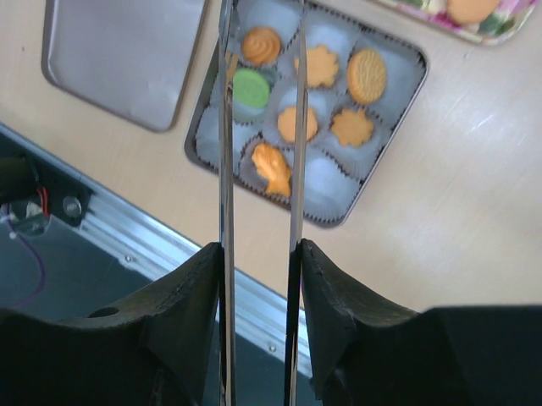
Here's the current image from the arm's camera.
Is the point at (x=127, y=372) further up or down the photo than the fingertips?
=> down
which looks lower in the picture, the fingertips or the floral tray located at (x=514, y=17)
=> the fingertips
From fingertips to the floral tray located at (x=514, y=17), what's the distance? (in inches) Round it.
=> roughly 12in
